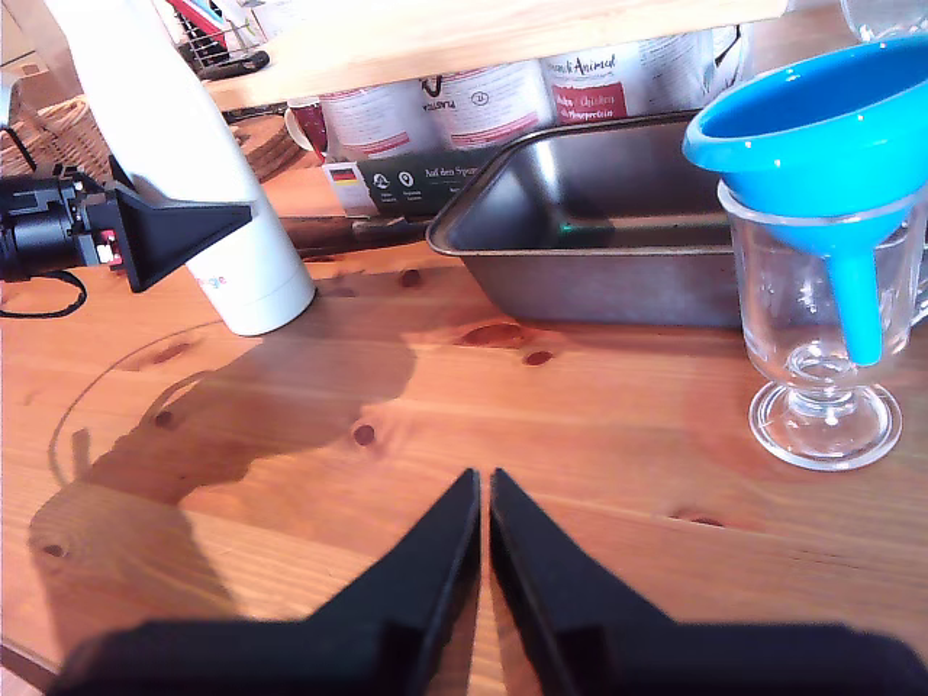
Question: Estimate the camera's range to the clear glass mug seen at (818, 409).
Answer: Depth: 26.5 cm.

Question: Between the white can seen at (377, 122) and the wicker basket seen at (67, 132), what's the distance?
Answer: 47.4 cm

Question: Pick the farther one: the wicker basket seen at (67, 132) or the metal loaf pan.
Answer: The wicker basket is farther.

